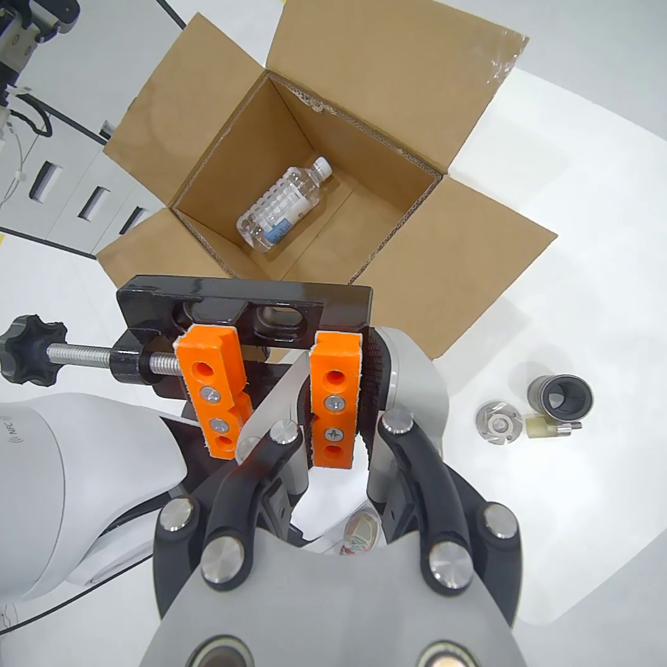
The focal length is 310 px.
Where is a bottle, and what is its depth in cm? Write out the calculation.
Pixel: (285, 201)
Opposite edges: (246, 242), (327, 161)
Size in the image = sqrt((327 - 246)^2 + (242 - 161)^2) = 115 px
Real size: about 19.3 cm
Depth = focal length * real size / size in the image = 310 * 19.3 / 115 = 52.0 cm
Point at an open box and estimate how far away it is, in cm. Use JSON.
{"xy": [460, 252], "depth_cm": 28.1}
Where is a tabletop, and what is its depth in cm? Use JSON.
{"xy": [604, 252], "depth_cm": 38.0}
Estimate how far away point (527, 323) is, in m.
0.404
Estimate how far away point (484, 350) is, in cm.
42.0
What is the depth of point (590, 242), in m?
0.386
